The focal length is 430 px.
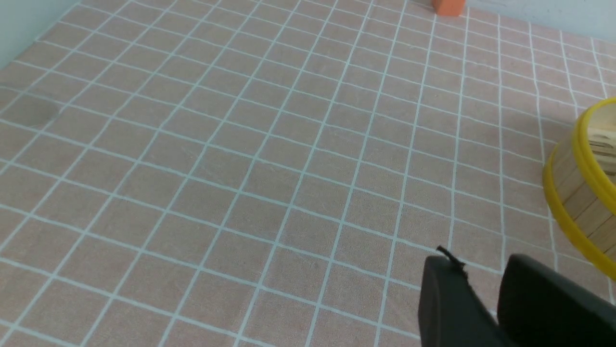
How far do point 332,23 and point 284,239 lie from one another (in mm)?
370

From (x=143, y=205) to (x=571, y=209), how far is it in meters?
0.38

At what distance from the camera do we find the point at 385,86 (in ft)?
1.75

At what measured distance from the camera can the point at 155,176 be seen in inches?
15.48

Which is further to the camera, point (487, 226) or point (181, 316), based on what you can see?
point (487, 226)

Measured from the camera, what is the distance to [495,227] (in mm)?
410

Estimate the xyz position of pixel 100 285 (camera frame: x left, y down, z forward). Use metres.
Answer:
(0.154, 0.078, 0.321)

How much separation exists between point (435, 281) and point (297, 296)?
0.25m

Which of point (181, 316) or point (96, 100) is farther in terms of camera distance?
point (96, 100)

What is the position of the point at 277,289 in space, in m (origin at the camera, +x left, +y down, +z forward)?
(0.026, 0.086, 0.338)

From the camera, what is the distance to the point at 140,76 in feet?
1.58

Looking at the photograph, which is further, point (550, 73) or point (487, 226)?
point (550, 73)

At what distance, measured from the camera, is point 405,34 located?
2.046 feet

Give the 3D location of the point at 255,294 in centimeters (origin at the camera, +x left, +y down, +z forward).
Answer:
(4.3, 8.8, 33.2)

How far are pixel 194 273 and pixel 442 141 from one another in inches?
11.73

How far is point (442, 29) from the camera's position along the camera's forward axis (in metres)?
0.65

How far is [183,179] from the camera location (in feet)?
1.30

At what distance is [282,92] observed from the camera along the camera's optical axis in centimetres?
49.9

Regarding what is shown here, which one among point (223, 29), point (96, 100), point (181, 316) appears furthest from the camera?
point (223, 29)

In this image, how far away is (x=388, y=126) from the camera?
486mm

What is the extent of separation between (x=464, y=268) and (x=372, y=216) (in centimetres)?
9.0

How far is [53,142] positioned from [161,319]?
8.18 inches

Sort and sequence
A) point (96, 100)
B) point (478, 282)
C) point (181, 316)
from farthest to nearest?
point (96, 100)
point (478, 282)
point (181, 316)
